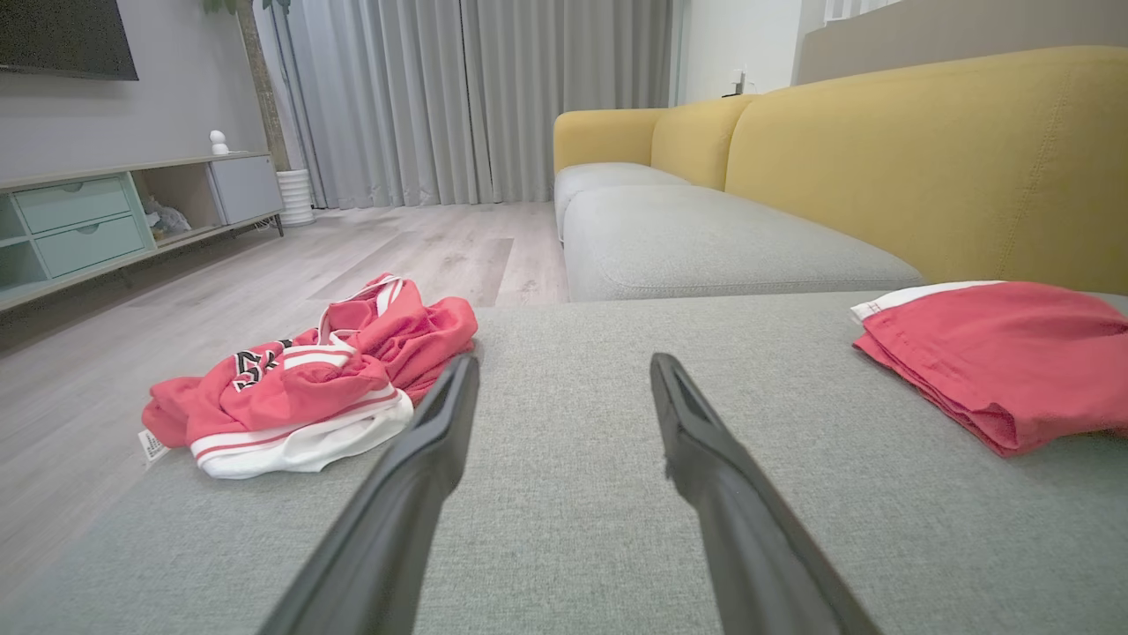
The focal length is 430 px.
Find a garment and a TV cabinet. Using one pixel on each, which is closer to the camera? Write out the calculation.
Garment: pixel (307, 379), depth ≈ 25.4 cm
TV cabinet: pixel (107, 220), depth ≈ 154.2 cm
Comparison: 25.4 < 154.2
Closer to the camera: garment
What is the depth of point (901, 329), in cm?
31.3
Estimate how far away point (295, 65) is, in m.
3.18
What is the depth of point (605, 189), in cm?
150.2
